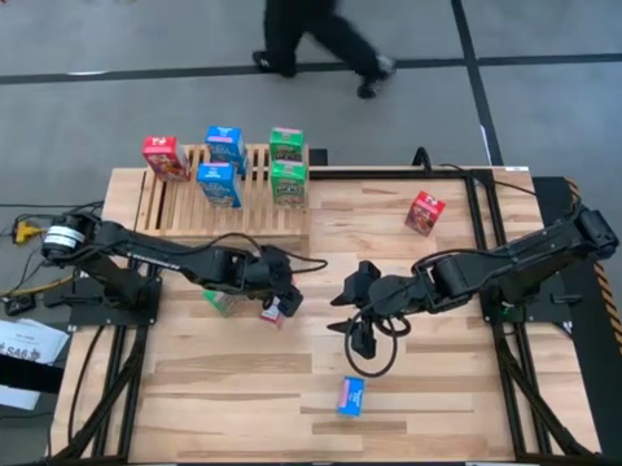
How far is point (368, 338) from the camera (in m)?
0.699
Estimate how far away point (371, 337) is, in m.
0.707
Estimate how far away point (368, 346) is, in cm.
69.2
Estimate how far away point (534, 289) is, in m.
0.881
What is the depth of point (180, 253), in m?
0.716
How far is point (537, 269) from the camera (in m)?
0.820
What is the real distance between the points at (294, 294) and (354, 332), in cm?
18.8
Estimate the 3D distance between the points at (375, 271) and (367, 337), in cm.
14.2
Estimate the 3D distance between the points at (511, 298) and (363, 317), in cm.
38.1
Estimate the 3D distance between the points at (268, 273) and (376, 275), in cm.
20.7
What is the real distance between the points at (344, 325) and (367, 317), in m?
0.046
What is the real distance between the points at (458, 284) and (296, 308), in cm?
34.2
